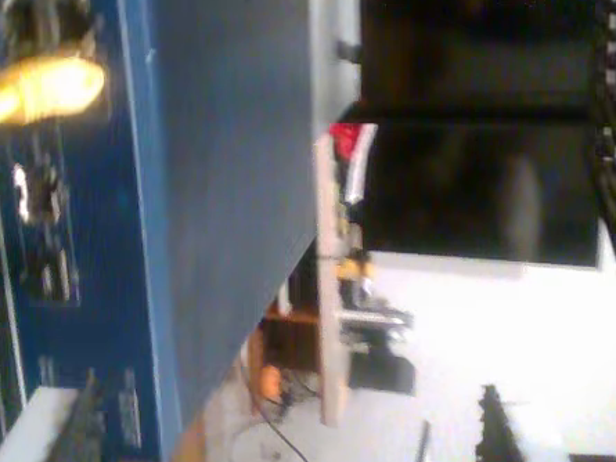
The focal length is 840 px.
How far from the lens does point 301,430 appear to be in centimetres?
201.4

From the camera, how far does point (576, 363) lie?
7.256 feet

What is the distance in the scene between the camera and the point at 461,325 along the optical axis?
2139 millimetres

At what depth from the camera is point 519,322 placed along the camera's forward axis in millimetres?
2143

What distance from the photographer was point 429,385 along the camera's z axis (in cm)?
216.6

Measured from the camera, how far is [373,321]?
1.805 meters

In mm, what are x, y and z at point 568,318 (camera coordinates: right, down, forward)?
(658, 222, 2159)

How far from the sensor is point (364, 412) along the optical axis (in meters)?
1.990

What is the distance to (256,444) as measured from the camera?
2.029 meters

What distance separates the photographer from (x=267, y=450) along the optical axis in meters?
2.032
